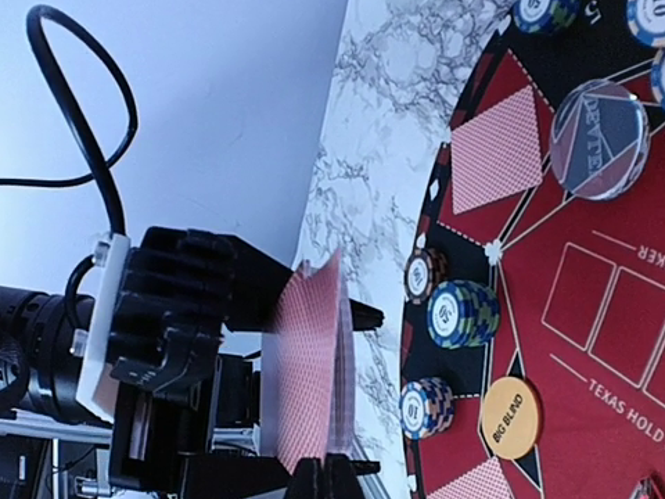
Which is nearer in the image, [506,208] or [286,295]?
[286,295]

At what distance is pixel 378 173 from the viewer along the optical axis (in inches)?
18.09

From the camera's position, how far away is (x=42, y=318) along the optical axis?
171 mm

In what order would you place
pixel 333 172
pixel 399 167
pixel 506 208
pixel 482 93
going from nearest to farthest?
pixel 506 208 → pixel 482 93 → pixel 399 167 → pixel 333 172

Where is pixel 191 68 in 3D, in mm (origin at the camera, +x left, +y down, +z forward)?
(190, -244, 597)

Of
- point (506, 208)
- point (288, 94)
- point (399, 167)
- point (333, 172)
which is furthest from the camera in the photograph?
point (288, 94)

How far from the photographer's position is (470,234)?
0.31m

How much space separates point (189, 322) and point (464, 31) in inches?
12.96

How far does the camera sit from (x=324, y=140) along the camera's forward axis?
613mm

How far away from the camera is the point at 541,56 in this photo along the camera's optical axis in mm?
253

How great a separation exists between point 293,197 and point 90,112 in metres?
0.32

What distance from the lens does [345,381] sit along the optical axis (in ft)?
0.47

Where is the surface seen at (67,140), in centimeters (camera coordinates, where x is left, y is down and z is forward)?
(37.1, -15.0, 58.7)

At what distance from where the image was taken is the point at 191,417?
0.564 ft

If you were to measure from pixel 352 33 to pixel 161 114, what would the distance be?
28.0 centimetres

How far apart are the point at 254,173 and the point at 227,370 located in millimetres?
297

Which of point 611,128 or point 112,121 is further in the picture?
point 112,121

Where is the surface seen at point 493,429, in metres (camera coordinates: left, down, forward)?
(-0.096, 0.107, 0.261)

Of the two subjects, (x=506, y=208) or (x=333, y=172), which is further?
(x=333, y=172)

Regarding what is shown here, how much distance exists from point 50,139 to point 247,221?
0.32 metres

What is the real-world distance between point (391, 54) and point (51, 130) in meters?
0.47

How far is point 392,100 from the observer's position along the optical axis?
0.44 metres

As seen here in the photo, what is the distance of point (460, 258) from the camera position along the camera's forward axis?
32.0 centimetres
